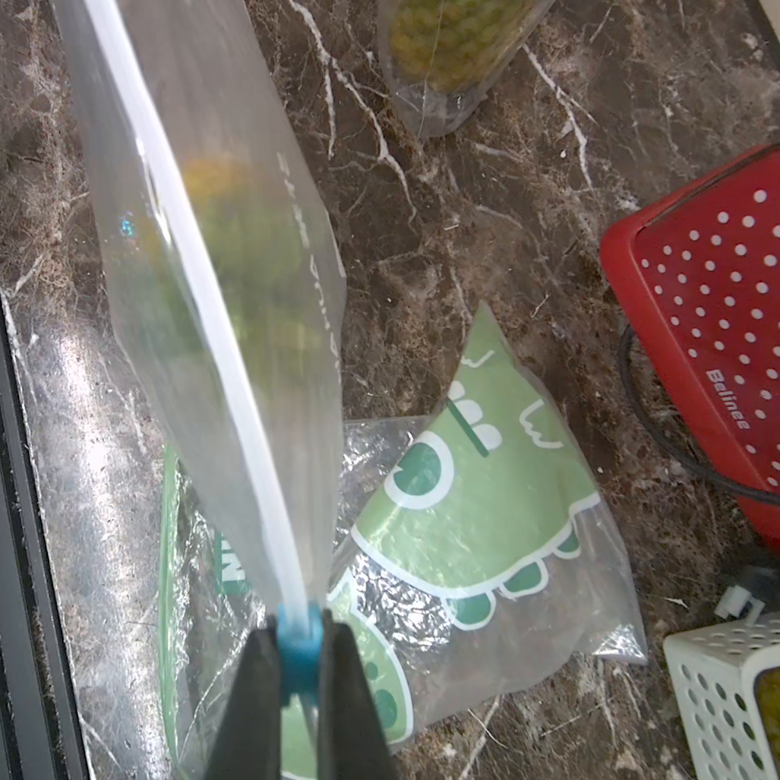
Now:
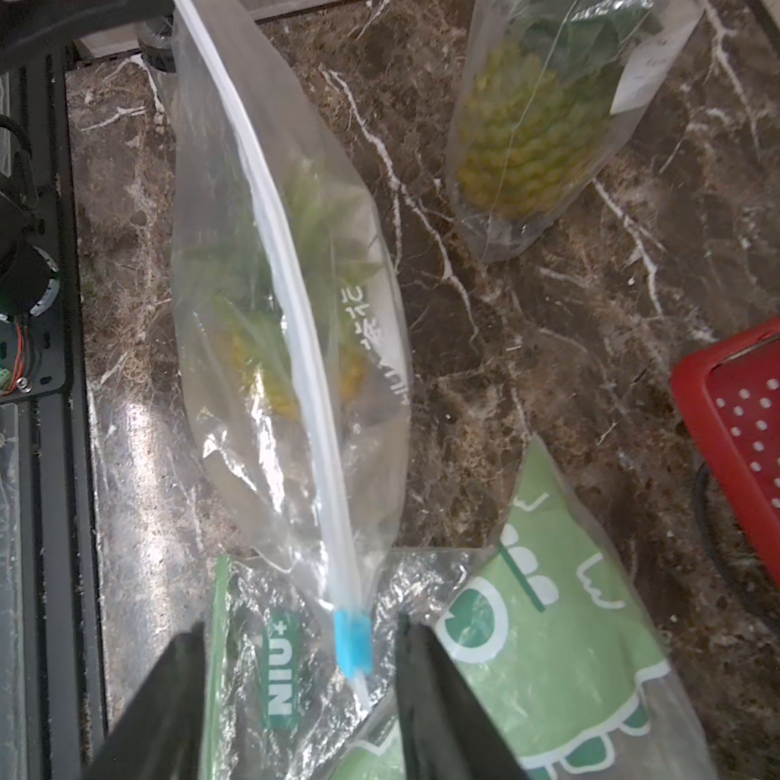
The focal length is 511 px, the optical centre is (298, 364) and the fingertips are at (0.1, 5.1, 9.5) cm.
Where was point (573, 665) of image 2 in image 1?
[514, 502]
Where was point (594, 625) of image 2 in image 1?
[534, 464]
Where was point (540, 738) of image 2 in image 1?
[481, 569]
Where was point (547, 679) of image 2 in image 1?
[489, 516]
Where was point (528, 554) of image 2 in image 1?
[474, 406]
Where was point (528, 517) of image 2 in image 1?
[474, 373]
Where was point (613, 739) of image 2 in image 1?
[547, 563]
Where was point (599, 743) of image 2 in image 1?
[535, 568]
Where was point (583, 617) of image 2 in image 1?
[524, 458]
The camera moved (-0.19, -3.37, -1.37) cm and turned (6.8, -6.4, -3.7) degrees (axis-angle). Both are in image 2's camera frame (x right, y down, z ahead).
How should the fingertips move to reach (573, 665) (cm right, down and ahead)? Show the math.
In image 1: (514, 502)
Lens distortion: small, but non-square pixels can throw off triangulation
Depth by eye: about 27.3 cm
Right of the camera: about 14.7 cm
Down from the camera: about 15.0 cm
Offset = (right, down, depth) - fingertips = (14.7, 15.0, 27.3) - (0.1, 5.1, 9.5) = (14.6, 9.9, 17.8) cm
Between the fingers? no
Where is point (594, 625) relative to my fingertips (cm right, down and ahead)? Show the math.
In image 1: (534, 464)
Lens distortion: small, but non-square pixels can throw off triangulation
Depth by eye: about 27.5 cm
Right of the camera: about 15.9 cm
Down from the camera: about 13.1 cm
Offset = (right, down, depth) - fingertips = (15.9, 13.1, 27.5) - (0.1, 5.1, 9.5) = (15.8, 8.0, 18.0) cm
Between the fingers? no
